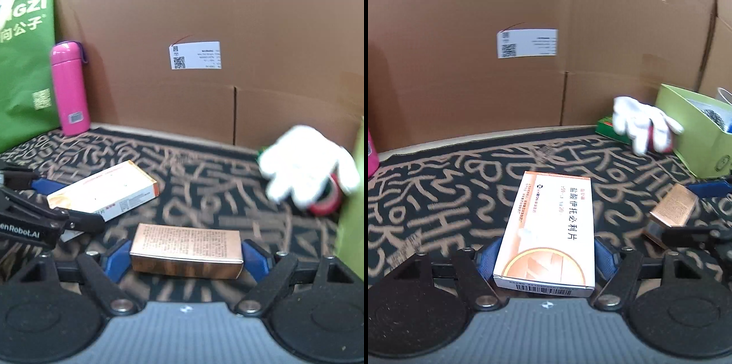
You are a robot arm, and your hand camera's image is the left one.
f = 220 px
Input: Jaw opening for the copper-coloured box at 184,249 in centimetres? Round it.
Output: 3
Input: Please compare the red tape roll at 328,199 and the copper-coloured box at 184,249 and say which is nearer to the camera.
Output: copper-coloured box
